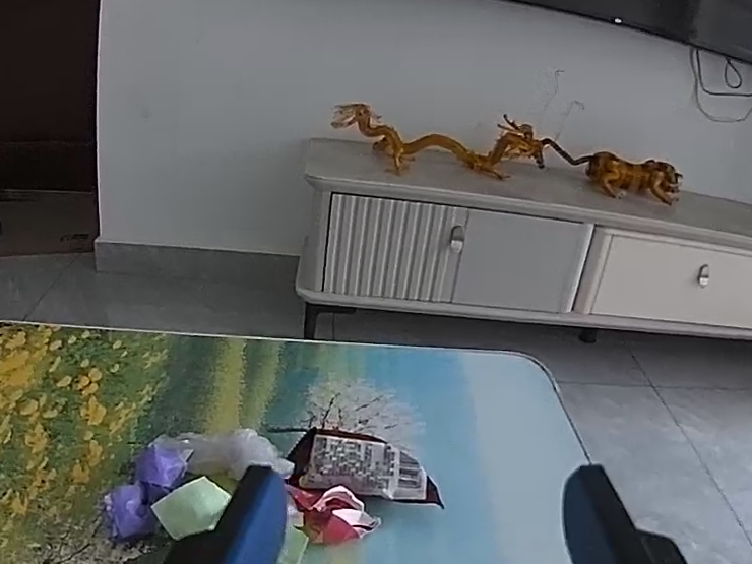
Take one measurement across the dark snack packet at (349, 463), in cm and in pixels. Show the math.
Physical span ~ 9.6 cm
Edge pixels: (290, 454), (428, 475)
Span in the image = sqrt((428 - 290)**2 + (475 - 454)**2) = 140 px
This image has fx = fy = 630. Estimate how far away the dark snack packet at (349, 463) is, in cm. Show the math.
Depth = focal length * physical span / span in the image = 630 * 9.6 / 140 = 43.2 cm
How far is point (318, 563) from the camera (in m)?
0.368
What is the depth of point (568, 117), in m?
1.524
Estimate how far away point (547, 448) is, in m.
0.500
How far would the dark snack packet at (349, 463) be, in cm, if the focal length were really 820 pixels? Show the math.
Depth = focal length * physical span / span in the image = 820 * 9.6 / 140 = 56.2 cm
